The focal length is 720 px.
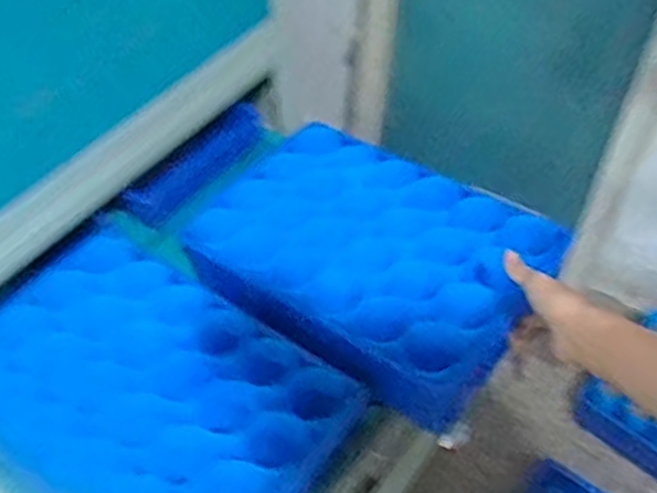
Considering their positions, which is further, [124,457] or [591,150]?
[591,150]

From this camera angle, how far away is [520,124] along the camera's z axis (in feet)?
4.40

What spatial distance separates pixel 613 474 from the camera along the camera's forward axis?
53.20 inches

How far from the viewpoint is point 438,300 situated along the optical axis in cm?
79.0

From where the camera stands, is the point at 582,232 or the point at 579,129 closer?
the point at 579,129

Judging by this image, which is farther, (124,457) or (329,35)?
(329,35)

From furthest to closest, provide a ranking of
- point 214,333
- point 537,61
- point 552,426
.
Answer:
point 552,426 > point 537,61 > point 214,333

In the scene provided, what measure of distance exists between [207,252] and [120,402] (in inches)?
8.03

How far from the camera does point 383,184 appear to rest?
89.6 cm

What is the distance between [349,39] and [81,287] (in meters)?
0.88

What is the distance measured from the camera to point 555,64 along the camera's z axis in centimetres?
122.1

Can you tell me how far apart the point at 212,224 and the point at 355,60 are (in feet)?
2.51

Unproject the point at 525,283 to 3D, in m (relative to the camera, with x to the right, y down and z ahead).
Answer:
(0.181, 0.034, 0.664)

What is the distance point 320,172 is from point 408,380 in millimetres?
309

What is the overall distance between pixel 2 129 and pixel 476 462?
3.461 feet

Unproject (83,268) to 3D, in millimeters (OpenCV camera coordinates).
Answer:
(-286, 25, 840)

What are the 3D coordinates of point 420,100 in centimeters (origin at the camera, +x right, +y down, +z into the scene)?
(17.7, -28.3, 139.6)

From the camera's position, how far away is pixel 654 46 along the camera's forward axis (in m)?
1.12

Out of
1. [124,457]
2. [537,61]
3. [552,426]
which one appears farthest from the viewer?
[552,426]

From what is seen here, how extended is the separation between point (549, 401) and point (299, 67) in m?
0.85

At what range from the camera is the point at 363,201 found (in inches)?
34.52

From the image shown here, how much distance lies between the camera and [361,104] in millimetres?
1482

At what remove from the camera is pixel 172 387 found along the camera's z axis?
2.453ft
